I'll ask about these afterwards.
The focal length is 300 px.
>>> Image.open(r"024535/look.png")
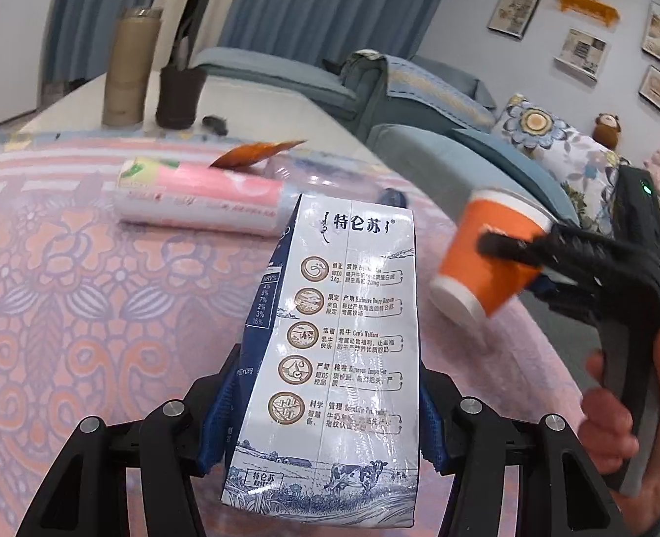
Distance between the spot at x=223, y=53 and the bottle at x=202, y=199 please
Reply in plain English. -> The distance of the spot at x=223, y=53 from the bottle at x=202, y=199 is about 139 centimeters.
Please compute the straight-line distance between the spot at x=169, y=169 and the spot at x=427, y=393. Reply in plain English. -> As the crow flies, the spot at x=169, y=169 to the spot at x=427, y=393 is 21 centimeters.
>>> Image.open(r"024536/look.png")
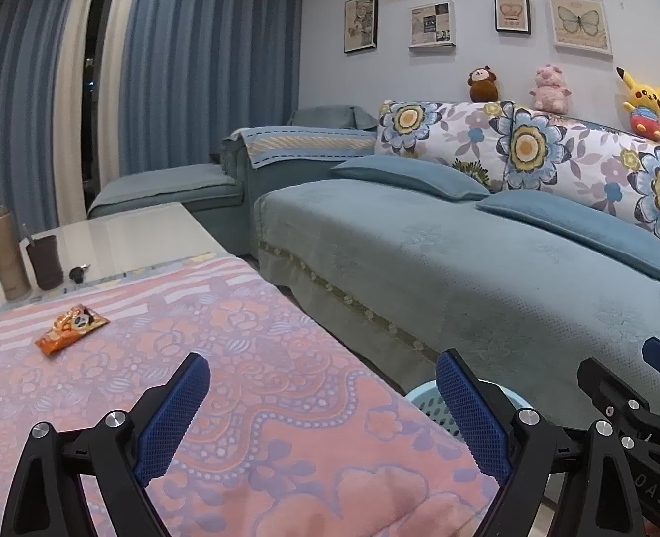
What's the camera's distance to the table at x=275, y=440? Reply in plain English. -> Looking through the camera, the table at x=275, y=440 is about 21 centimeters away.
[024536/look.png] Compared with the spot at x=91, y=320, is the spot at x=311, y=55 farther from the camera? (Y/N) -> Y
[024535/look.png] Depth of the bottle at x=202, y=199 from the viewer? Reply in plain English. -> The distance from the camera to the bottle at x=202, y=199 is 20 centimeters.
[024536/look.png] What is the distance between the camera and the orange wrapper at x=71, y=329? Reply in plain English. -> The orange wrapper at x=71, y=329 has a depth from the camera of 29 centimeters.
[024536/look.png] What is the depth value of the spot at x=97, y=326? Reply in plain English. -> The spot at x=97, y=326 is at a depth of 31 centimeters.
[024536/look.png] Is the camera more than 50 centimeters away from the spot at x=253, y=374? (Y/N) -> N
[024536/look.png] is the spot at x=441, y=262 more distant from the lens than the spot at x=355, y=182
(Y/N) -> N
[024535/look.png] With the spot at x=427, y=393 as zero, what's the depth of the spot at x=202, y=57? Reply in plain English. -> Subtracting the depth of the spot at x=427, y=393 from that of the spot at x=202, y=57 gives 84 centimeters.
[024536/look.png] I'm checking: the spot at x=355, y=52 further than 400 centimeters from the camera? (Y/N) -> N
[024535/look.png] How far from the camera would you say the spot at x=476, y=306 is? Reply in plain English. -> The spot at x=476, y=306 has a depth from the camera of 19 centimeters.
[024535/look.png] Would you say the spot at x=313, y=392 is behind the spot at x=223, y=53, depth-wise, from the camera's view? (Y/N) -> N
